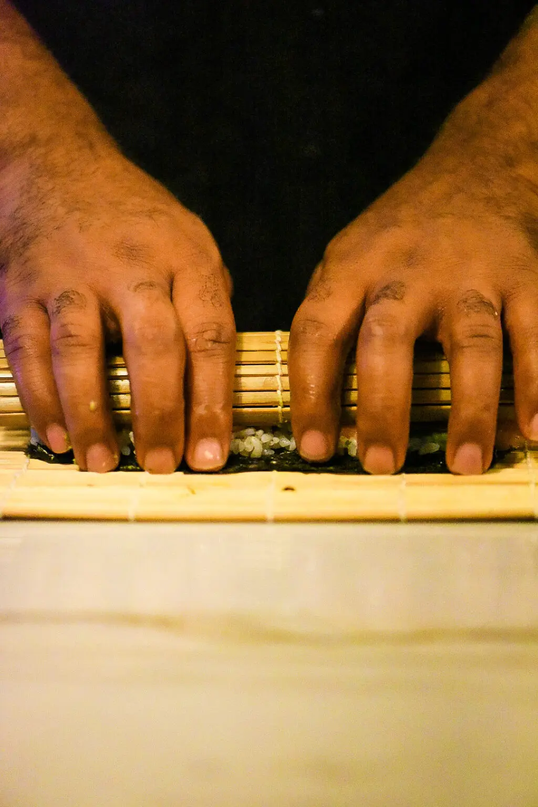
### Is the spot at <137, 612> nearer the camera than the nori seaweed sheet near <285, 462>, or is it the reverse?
The spot at <137, 612>

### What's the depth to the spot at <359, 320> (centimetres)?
25.8 centimetres

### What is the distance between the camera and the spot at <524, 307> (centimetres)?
24.9 centimetres

